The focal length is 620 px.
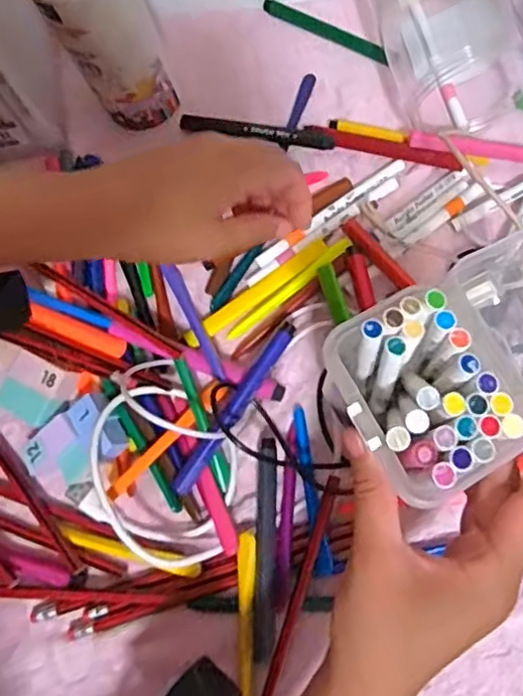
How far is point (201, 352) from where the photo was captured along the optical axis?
1.448ft

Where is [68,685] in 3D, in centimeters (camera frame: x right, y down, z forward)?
(-11.4, 20.0, 42.5)

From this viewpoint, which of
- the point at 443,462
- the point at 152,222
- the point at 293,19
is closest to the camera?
the point at 443,462

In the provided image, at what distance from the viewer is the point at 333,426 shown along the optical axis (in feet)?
1.369

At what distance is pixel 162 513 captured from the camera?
434 millimetres

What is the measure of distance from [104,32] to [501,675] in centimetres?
46.5

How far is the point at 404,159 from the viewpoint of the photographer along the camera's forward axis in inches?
17.78

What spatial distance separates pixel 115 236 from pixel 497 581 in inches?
9.73

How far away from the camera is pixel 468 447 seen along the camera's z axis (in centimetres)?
25.7

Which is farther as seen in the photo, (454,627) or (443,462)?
(454,627)

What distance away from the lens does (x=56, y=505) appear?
446mm

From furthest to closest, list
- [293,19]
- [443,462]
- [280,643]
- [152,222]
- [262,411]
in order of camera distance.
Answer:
1. [293,19]
2. [262,411]
3. [280,643]
4. [152,222]
5. [443,462]

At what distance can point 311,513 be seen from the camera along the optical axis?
0.410 m

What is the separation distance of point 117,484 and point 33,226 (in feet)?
0.582

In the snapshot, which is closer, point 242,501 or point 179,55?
point 242,501

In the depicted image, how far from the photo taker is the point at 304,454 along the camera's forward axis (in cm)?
41.7

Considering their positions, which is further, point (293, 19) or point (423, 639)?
point (293, 19)

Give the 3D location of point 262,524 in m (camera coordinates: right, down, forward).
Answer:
(0.003, 0.109, 0.415)

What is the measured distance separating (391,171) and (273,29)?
174 mm

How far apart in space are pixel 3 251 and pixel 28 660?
25.8cm

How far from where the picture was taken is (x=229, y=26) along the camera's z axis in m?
0.515

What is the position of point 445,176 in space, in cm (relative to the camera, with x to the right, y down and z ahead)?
(14.0, -13.0, 44.4)

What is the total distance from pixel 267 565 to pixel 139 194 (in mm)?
240
